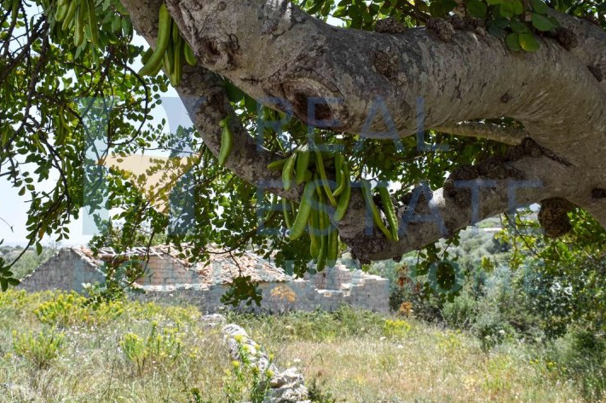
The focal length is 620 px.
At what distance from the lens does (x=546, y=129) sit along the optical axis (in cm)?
174

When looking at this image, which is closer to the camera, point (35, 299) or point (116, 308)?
point (116, 308)

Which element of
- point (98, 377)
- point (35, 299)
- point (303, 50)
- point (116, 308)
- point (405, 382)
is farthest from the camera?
point (35, 299)

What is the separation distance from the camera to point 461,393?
734 centimetres

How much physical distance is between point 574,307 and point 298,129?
31.0 ft

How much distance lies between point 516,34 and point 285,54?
0.64 metres

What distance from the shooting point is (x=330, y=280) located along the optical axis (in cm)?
1559

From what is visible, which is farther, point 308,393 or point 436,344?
point 436,344

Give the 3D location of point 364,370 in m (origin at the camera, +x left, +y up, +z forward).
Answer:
(-0.86, -2.37, 8.70)

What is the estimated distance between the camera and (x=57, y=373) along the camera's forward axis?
6142mm

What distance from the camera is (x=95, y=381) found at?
6030mm

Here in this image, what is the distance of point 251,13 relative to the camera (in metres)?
1.10

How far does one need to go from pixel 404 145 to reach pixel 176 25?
2529 millimetres

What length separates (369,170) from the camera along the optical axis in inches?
152

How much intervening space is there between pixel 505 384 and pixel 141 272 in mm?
5214

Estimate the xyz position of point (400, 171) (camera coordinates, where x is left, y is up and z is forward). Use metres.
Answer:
(-0.68, 0.21, 4.32)

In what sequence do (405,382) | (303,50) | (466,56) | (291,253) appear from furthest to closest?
(405,382), (291,253), (466,56), (303,50)

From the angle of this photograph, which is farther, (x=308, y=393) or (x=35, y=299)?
(x=35, y=299)

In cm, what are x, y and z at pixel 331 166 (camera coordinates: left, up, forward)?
(-7, 8, 146)

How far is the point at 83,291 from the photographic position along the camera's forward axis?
1228 cm

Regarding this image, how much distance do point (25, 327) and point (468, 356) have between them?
6.55m

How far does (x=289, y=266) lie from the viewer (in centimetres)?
411

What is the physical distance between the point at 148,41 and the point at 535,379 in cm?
783
